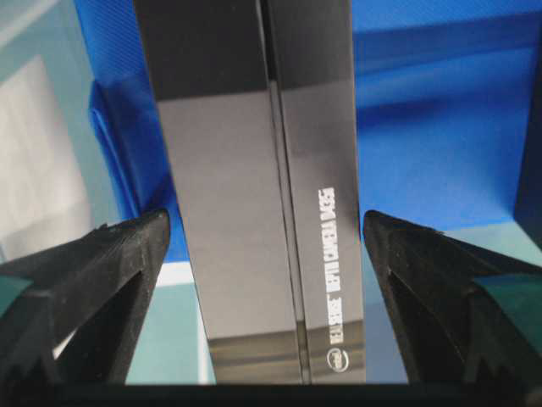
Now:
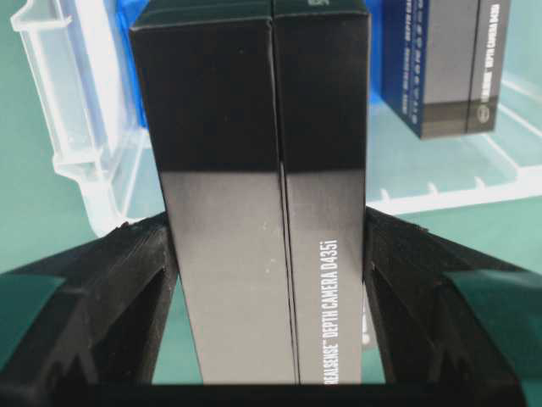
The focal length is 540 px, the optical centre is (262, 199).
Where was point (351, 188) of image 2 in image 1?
moved
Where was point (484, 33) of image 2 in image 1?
out of view
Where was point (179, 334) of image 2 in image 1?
out of view
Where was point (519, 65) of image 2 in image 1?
out of view
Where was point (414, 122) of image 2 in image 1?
out of view
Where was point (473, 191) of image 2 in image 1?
out of view
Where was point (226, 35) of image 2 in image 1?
out of view
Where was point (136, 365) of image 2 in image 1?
on the gripper
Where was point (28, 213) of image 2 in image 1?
out of view
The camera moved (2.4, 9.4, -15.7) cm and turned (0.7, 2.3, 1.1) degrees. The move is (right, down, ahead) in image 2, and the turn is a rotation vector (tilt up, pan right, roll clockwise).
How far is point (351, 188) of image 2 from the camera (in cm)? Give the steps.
In image 1: it moved, so can't triangulate
Depth ≈ 13.9 cm
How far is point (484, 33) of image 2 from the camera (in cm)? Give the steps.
In image 1: out of view, so can't triangulate
Depth ≈ 33.9 cm
